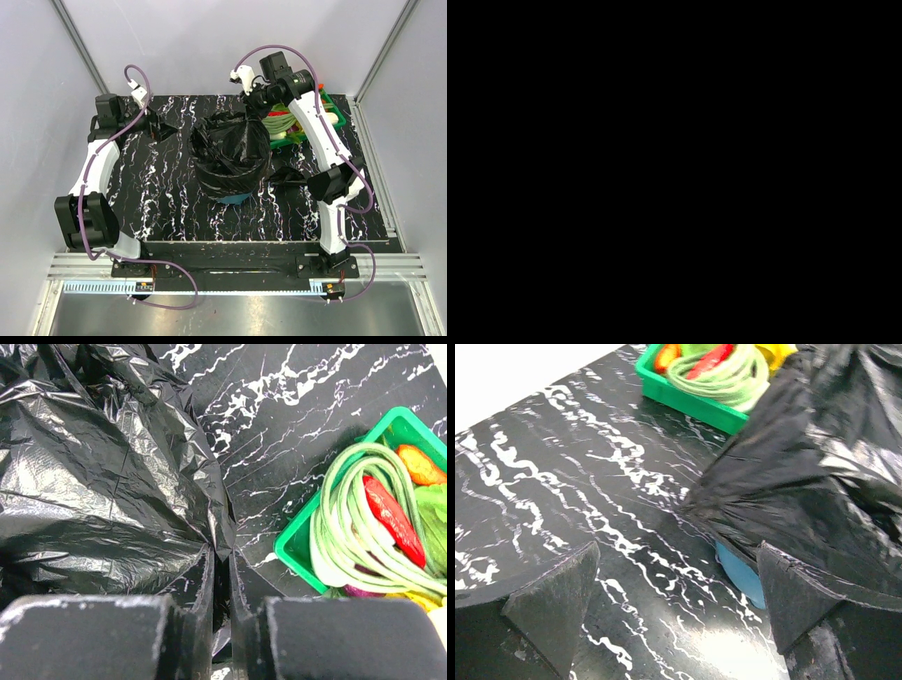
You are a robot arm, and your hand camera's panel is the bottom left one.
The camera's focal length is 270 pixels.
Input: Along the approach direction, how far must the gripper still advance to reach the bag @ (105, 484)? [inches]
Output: Around 1.1 inches
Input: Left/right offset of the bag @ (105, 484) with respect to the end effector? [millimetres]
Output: 65 millimetres left
